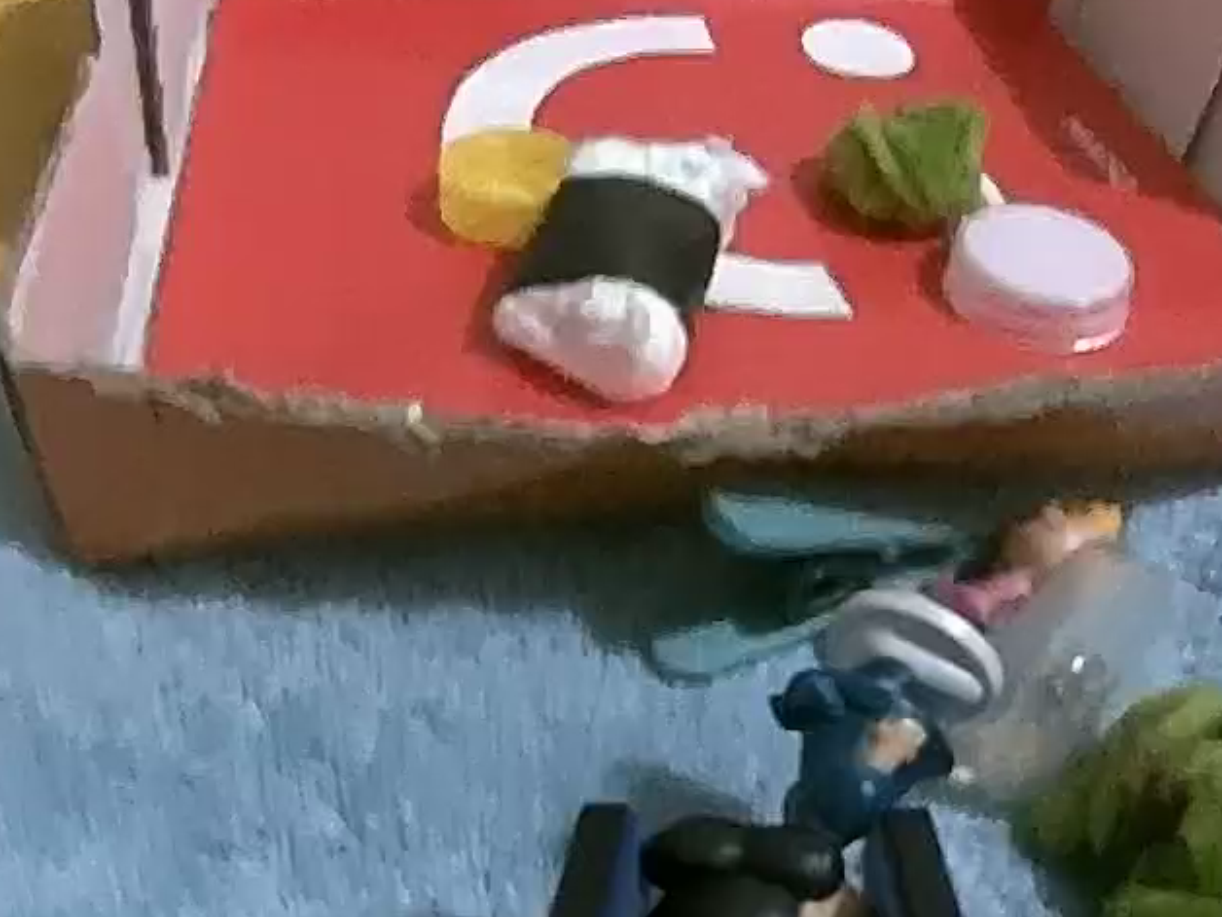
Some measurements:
Based on the image, is the white lidded tub at [1040, 283] less than 3 inches across? Answer yes or no.
Answer:
Yes.
Pretend the robot grabs the white lidded tub at [1040, 283] and brings it to the small figurine. Does the gripper carry it left or right in the frame?
Answer:
left
If the open cardboard box at [559, 477] were picked up and set down at the green tuft, which way would it have moved across the image: left or right?
Answer:
right
In this wrist-camera image, is the green tuft farther from the camera than the white lidded tub at [1040, 283] or closer to it?
Answer:
closer
